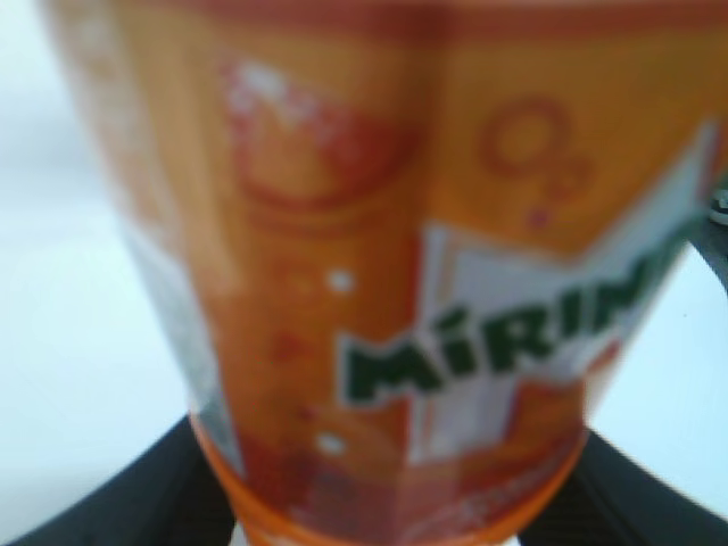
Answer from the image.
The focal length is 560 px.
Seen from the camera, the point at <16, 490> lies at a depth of 14.5 centimetres.
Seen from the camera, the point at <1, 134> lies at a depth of 22.2 centimetres.
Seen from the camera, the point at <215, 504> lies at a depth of 7.6 centimetres.
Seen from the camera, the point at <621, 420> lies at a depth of 18.8 centimetres.
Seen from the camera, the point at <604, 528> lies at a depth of 6.8 centimetres.
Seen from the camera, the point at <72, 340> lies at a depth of 17.5 centimetres.
